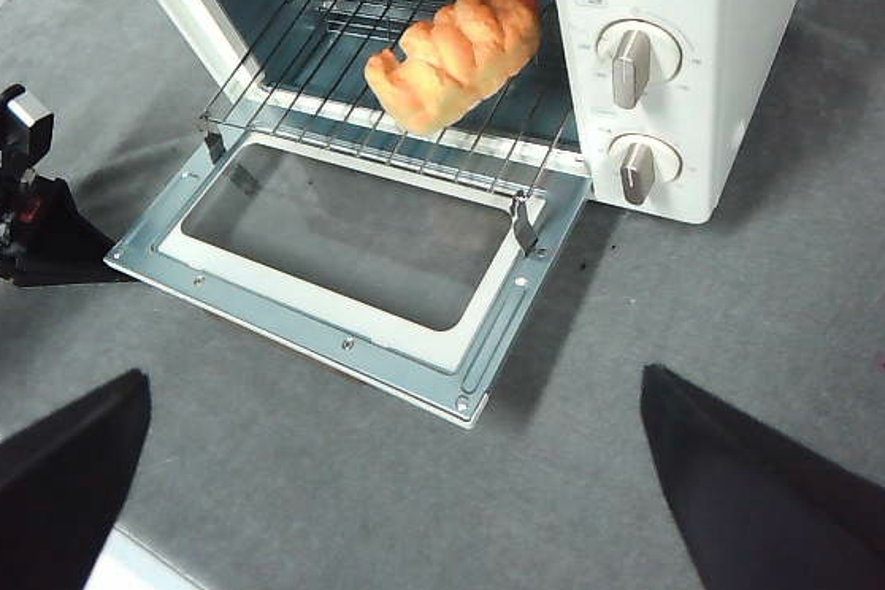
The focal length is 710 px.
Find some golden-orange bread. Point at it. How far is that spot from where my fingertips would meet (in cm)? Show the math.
Where the fingertips would meet: at (400, 389), depth: about 12.3 cm
Golden-orange bread: at (479, 38), depth: about 39.7 cm
Forward = object depth - fingertip depth = 39.7 - 12.3 = 27.4 cm
Right of the fingertips: about 4.6 cm
Down from the fingertips: about -12.9 cm
Straight-line distance = sqrt(forward^2 + right^2 + down^2) = sqrt(27.4^2 + 4.6^2 + (-12.9)^2) = 30.6 cm
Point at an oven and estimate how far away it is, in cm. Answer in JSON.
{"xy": [387, 251], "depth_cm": 48.6}
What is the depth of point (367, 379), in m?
0.387
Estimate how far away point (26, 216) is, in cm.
46.3
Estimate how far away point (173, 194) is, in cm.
52.6
